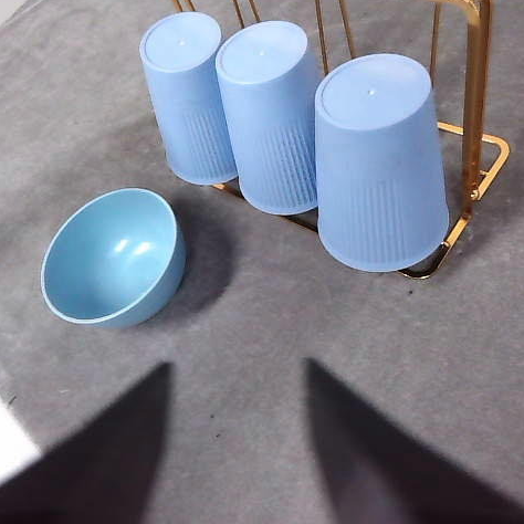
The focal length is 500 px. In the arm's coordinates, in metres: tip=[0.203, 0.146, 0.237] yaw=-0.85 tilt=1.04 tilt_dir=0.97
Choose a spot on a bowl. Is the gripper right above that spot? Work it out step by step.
Bowl: at (112, 270)
Where the gripper would land: (379, 513)
Offset right in the image ~ -0.195 m
Offset up in the image ~ 0.195 m
Image right, in the arm's axes = (cos(yaw), sin(yaw)) = (cos(-0.85), sin(-0.85)) = (0.660, -0.751)
Image up, in the arm's axes = (-sin(yaw), cos(yaw)) = (0.751, 0.660)
Move = offset right * image right + offset up * image up = -0.195 * (0.660, -0.751) + 0.195 * (0.751, 0.660) = (0.018, 0.275) m
Goal = tip + move = (0.203, 0.146) + (0.018, 0.275) = (0.221, 0.421) m
Distance to move = sqrt(0.018**2 + 0.275**2) = 0.276 m
Lined up (within 0.02 m)? 0.276 >= 0.02, so no
